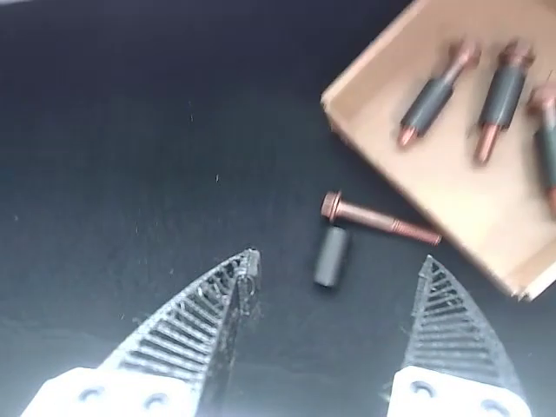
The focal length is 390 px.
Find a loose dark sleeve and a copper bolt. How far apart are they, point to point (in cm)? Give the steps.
Loose dark sleeve: pixel (330, 254), depth ≈ 24.5 cm
Copper bolt: pixel (378, 220), depth ≈ 24.6 cm
Offset in the image plane ≈ 3.6 cm
Depth offset = 24.6 − 24.5 = 0.1 cm
Straight-line distance = √(offset in the image plane² + depth offset²) = √(3.6² + 0.1²) = 3.6 cm
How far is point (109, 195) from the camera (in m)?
0.317
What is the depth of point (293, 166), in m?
0.274
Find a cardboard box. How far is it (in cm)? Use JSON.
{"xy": [382, 130], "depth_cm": 25.8}
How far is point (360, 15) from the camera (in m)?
0.281
